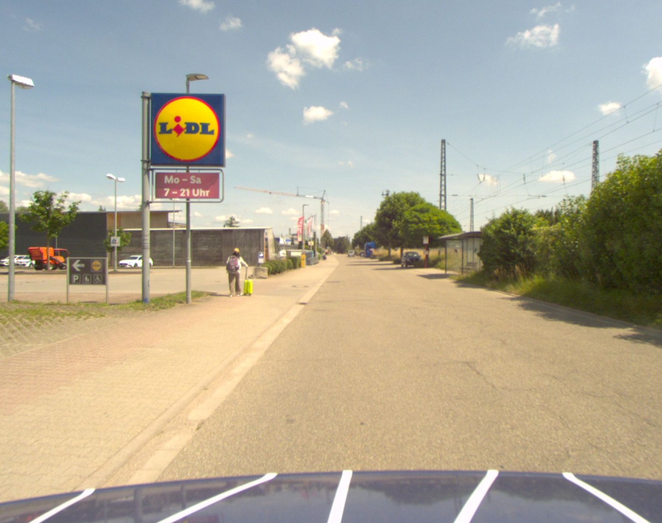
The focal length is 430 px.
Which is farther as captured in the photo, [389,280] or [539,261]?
[389,280]

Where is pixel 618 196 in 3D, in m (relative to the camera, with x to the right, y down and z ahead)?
(6.85, -1.55, 9.93)

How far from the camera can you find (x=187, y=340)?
26.5 feet

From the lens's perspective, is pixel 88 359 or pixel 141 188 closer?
pixel 88 359

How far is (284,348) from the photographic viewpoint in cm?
774

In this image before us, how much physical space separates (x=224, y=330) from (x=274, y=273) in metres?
19.4

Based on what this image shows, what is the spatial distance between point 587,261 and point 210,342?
31.0ft

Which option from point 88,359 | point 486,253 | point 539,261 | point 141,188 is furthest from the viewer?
point 486,253

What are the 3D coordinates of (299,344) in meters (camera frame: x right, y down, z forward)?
(-0.57, 1.53, 7.99)

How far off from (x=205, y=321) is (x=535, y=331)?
23.9ft

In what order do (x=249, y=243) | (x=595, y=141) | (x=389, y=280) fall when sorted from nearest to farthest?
(x=389, y=280)
(x=595, y=141)
(x=249, y=243)

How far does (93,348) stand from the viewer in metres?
7.32

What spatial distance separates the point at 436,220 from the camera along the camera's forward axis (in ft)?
122

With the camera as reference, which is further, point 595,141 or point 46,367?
point 595,141

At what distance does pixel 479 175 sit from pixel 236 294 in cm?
3529

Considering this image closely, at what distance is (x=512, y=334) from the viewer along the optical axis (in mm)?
8314

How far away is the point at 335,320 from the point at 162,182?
5.92 metres

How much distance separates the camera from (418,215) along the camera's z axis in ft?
124

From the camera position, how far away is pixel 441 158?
43588 mm

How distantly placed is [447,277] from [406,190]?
33750 mm

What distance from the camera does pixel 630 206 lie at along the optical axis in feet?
31.3

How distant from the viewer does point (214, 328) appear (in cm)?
945

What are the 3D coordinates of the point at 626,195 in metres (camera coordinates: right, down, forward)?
(6.84, -1.52, 9.66)
